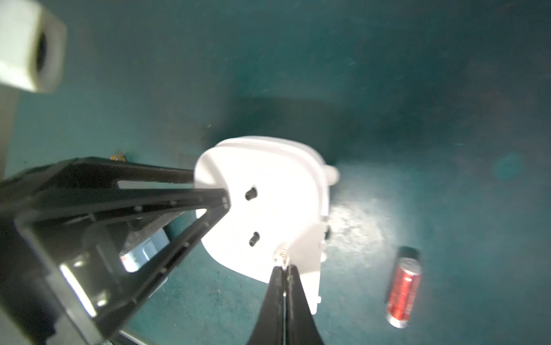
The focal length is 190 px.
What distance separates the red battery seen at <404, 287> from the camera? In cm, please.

Close to 14 centimetres.

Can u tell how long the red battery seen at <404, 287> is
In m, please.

That's around 0.05 metres.

